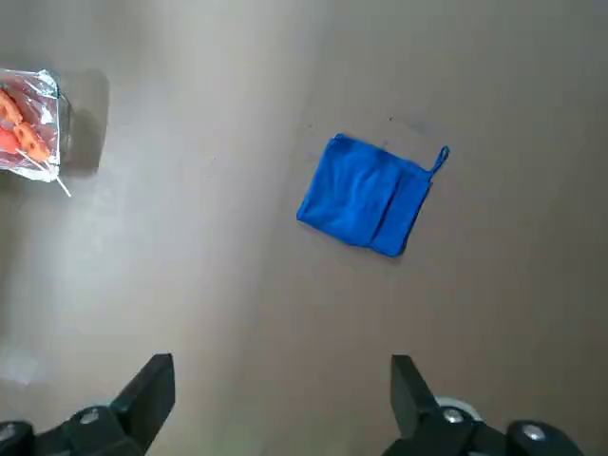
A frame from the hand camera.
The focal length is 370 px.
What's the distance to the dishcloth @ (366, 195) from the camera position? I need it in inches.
Maybe 22.2in.
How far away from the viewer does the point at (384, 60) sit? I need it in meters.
The point at (384, 60) sits about 0.542m away.
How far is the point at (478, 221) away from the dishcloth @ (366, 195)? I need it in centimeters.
Roughly 18.3cm.
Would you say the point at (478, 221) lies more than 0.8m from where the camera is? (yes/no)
no
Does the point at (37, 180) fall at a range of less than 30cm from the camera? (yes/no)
no
